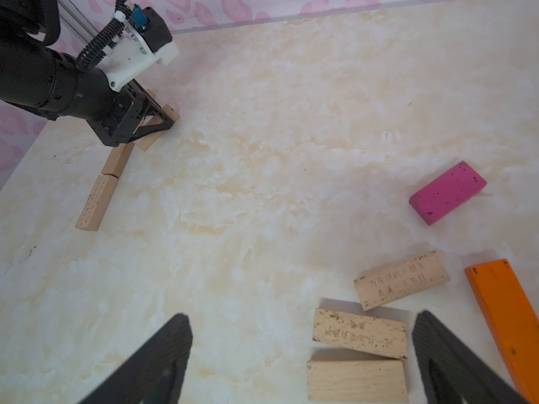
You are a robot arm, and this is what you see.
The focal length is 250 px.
Which direction word would mislead someone about where the orange block at pixel (538, 374) is relative to the magenta block at pixel (448, 191), right or left?
left

To drag the magenta block at pixel (448, 191) toward the centre of the photo, which way should it be pulled, right or left?
left

Cropping slivers off the image's lower edge, which object is lost sooner, the magenta block at pixel (448, 191) or the orange block at pixel (538, 374)?
the orange block

